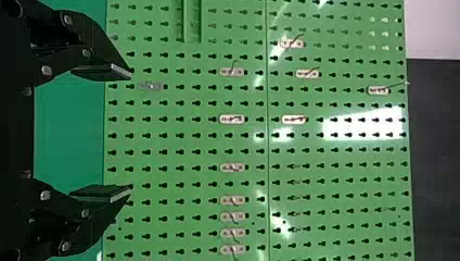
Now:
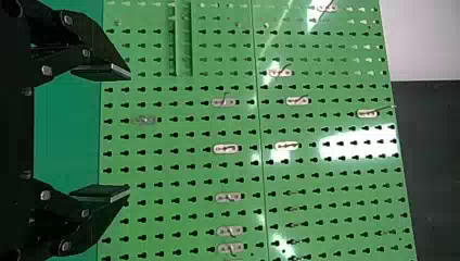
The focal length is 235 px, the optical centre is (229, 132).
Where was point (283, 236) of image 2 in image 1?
[285, 208]
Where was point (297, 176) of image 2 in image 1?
[302, 150]
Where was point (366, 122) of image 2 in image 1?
[376, 99]
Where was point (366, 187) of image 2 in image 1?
[370, 165]
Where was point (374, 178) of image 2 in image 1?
[379, 156]
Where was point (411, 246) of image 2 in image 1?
[409, 224]
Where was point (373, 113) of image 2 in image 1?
[384, 90]
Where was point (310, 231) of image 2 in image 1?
[311, 205]
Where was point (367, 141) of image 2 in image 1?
[375, 119]
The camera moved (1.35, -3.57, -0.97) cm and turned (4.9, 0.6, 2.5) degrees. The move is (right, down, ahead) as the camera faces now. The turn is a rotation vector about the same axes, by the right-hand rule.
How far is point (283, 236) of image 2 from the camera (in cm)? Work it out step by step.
In image 1: (285, 208)
Lens distortion: small
Corrected for the turn = (285, 208) rotated by (-4.9, -0.6, -2.5) degrees = (288, 228)
Shift in y = 228 - 236 = -8 px, too small to triangulate
Depth ≈ 86.8 cm
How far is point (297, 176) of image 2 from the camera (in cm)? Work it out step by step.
In image 1: (302, 150)
Lens distortion: small
Corrected for the turn = (302, 150) rotated by (-4.9, -0.6, -2.5) degrees = (301, 167)
Shift in y = 167 - 176 = -9 px, too small to triangulate
Depth ≈ 91.6 cm
